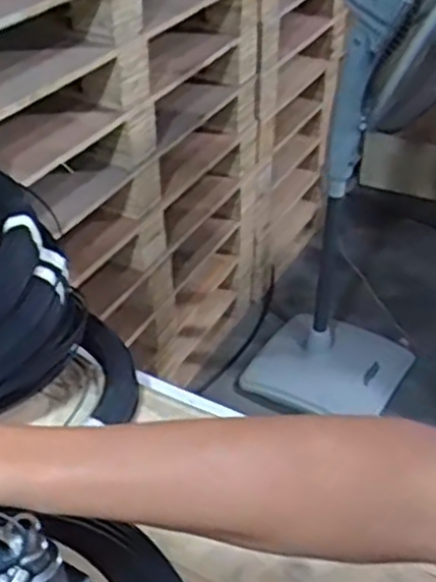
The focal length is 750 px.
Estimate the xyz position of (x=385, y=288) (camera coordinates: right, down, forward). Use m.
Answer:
(0.538, -0.007, 2.423)

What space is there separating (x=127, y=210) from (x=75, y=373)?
0.654 m

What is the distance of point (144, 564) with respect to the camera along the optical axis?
476 mm

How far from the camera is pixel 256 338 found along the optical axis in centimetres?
224.9

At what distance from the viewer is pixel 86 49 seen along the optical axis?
4.408ft

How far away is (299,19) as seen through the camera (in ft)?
7.048

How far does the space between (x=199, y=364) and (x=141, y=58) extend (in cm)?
103.0

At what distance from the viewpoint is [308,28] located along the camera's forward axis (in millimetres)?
2164

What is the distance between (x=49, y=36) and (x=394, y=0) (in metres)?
0.621

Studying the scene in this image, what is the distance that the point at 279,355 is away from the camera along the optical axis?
2.024m

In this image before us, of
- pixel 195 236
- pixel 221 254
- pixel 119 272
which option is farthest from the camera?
pixel 221 254

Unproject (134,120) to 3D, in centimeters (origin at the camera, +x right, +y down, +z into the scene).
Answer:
(-15.9, -32.4, 144.5)

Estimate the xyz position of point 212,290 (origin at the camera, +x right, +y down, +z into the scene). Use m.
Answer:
(-0.015, -0.001, 2.129)

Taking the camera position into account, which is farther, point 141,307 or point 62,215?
point 141,307

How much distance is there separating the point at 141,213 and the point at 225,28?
0.488 metres

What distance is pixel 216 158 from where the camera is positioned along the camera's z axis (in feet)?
6.119

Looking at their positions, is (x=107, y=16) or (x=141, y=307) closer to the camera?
(x=107, y=16)

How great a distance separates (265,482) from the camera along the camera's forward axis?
37.0cm

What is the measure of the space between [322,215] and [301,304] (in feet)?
1.032

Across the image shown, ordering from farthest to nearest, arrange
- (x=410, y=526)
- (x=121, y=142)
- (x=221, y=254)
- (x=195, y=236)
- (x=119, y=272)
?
(x=221, y=254) → (x=195, y=236) → (x=119, y=272) → (x=121, y=142) → (x=410, y=526)

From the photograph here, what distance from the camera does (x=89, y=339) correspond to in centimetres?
96.3

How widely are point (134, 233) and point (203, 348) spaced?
2.278 feet

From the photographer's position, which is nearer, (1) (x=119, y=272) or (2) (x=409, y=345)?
(1) (x=119, y=272)
